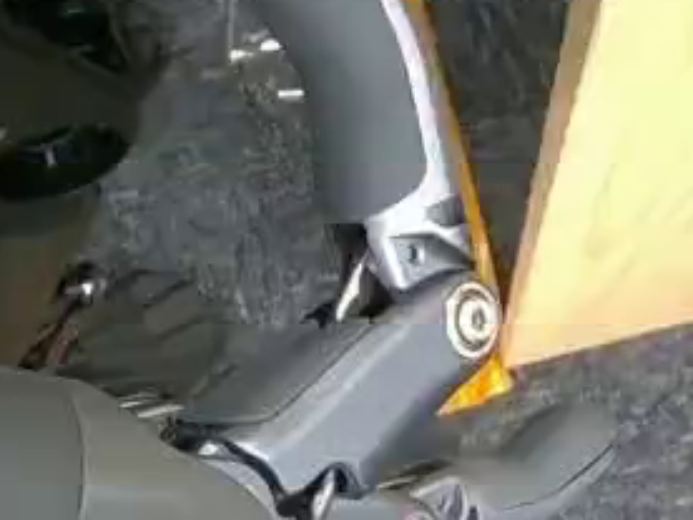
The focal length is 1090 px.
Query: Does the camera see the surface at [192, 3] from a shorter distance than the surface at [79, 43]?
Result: No
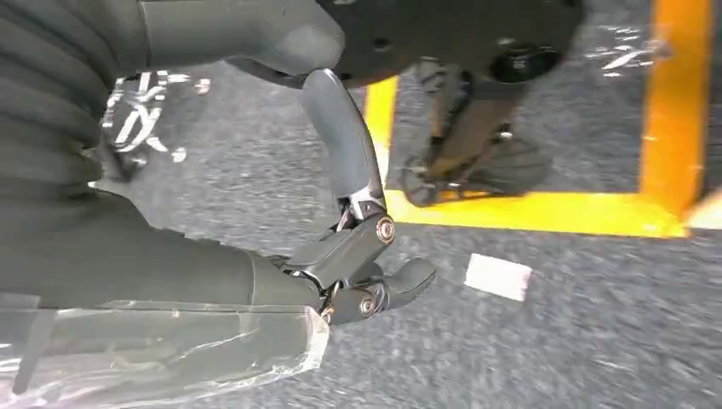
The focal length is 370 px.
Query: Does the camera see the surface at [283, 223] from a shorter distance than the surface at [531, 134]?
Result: No
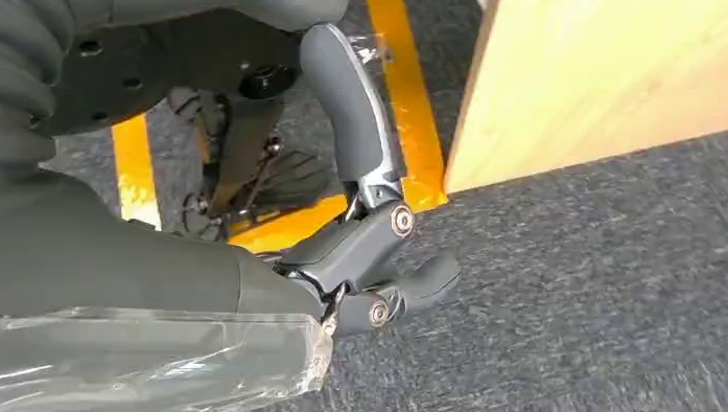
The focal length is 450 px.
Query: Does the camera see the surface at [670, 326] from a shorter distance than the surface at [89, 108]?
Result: No
